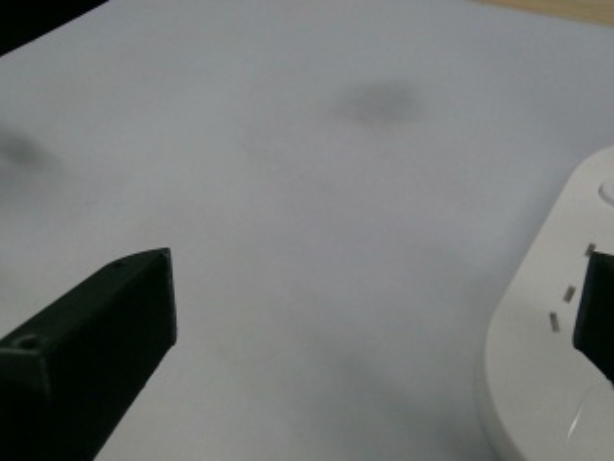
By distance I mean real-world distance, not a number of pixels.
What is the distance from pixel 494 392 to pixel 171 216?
0.693 ft

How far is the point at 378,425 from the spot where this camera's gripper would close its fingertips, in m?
0.096

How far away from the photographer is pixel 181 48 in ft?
1.359

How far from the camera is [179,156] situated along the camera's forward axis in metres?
0.309

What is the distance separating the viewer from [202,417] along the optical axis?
190 millimetres

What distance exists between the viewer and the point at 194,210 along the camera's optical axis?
0.892 feet

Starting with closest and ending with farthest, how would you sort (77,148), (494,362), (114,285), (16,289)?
(114,285)
(494,362)
(16,289)
(77,148)

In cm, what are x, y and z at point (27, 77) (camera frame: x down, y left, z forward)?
(-15.7, 28.6, 44.3)

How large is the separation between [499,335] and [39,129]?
1.301ft

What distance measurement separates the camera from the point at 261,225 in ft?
0.824

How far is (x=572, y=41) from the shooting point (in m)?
0.298

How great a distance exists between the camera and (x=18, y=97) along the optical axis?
41.8cm

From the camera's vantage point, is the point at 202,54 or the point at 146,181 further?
the point at 202,54

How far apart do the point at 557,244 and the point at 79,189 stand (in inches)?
12.06

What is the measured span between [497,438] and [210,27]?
43.6cm

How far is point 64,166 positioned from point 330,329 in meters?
0.257

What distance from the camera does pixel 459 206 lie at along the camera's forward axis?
0.229m

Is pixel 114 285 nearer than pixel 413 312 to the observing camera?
Yes

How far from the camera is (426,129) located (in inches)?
10.71

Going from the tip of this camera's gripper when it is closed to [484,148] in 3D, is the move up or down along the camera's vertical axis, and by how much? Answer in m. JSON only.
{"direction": "up", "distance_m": 0.057}

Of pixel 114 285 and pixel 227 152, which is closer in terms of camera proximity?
pixel 114 285

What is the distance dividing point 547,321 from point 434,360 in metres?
0.051

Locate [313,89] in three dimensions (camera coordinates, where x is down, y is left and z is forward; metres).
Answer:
(-0.110, -0.006, 0.326)

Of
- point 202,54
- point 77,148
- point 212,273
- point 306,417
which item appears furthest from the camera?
point 202,54

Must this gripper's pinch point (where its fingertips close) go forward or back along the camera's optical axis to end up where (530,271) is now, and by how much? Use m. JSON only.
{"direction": "forward", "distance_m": 0.054}

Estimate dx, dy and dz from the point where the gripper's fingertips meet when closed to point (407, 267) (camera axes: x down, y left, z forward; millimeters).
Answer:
(13, -37, 101)

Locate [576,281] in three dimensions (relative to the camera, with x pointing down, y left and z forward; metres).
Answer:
(0.020, -0.107, 0.158)
